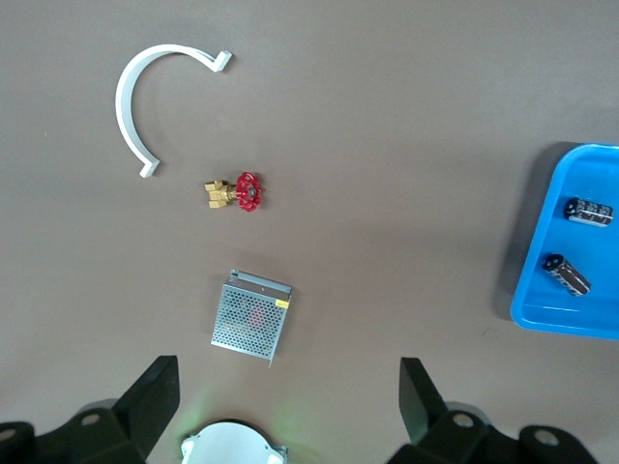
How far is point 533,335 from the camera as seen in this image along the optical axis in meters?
0.574

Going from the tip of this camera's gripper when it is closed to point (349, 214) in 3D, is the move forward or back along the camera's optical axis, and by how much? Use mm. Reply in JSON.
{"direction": "forward", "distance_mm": 364}

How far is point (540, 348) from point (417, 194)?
1.054 ft

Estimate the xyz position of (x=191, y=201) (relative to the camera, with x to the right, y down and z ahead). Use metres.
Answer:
(-0.174, -0.050, 0.540)

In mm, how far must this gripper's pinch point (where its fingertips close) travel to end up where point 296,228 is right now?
385

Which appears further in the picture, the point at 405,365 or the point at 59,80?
the point at 59,80

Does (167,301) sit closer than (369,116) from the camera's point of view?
No

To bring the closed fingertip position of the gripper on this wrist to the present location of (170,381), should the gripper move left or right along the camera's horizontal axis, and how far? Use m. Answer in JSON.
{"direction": "left", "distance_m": 0.045}

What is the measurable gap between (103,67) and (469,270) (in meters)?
0.573

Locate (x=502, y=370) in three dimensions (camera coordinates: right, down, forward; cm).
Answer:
(30.5, 21.7, 59.8)

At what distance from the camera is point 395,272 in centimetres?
55.4

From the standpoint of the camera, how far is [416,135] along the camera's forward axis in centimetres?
48.6

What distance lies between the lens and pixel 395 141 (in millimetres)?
490

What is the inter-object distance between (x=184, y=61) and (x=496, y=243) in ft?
1.597

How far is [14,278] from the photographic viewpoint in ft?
1.994

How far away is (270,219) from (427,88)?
0.270 metres

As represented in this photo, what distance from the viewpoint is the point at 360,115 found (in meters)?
0.482

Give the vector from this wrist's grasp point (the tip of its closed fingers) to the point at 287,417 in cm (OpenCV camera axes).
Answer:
(-3.4, 26.1, 50.1)

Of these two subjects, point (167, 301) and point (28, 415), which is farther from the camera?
point (28, 415)

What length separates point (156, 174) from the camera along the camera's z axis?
530 millimetres

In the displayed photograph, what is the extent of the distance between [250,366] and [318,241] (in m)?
0.258

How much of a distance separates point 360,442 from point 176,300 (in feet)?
1.356

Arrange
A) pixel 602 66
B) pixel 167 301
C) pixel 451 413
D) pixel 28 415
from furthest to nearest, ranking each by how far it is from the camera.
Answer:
pixel 28 415 → pixel 167 301 → pixel 602 66 → pixel 451 413

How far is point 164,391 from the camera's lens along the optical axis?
137mm

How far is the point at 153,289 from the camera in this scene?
0.596m

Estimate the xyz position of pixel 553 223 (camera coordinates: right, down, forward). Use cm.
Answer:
(33.0, -1.7, 50.8)

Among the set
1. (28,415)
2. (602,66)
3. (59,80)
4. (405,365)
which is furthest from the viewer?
(28,415)
